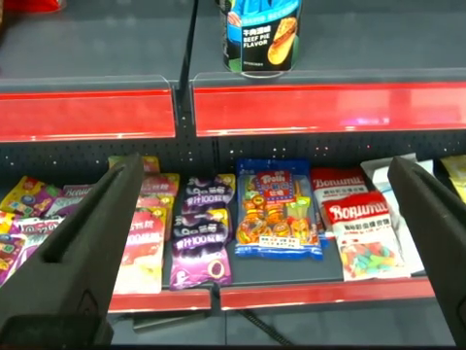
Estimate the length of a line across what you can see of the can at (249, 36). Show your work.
True size ≈ 6.0 cm
Edge pixels: (222, 36), (298, 36)
Apparent size = 298 − 222 = 76 px
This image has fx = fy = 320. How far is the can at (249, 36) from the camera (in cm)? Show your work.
Distance from the camera = focal length × true size ÷ apparent size = 320 × 6.0 ÷ 76 = 25.3 cm
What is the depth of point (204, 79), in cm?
25.8
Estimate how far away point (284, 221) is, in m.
0.615
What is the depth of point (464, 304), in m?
0.087
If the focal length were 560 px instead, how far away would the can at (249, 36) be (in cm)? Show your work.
Distance from the camera = focal length × true size ÷ apparent size = 560 × 6.0 ÷ 76 = 44.2 cm
